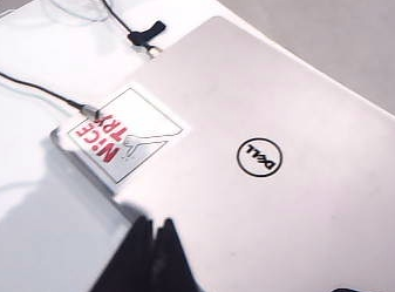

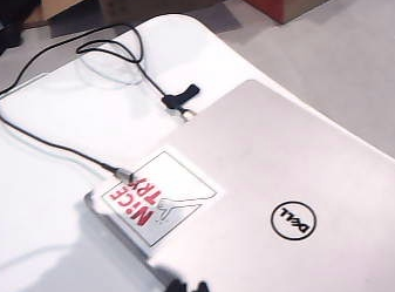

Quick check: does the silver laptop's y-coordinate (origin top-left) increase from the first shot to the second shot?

Yes.

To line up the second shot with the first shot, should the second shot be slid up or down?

Up.

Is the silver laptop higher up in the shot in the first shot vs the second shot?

Yes.

